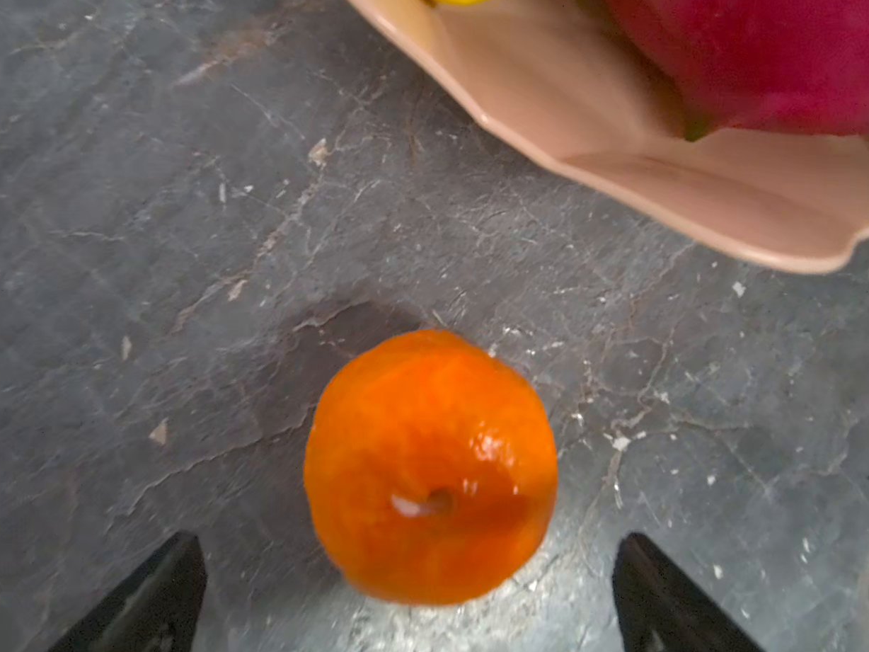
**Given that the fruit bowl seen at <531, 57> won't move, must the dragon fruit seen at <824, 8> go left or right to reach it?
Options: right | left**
left

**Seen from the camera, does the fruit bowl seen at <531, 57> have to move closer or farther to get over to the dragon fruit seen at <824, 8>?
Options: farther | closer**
closer

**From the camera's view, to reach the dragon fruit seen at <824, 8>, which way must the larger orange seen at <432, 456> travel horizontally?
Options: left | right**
right

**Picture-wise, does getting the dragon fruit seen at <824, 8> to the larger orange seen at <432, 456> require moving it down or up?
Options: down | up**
down

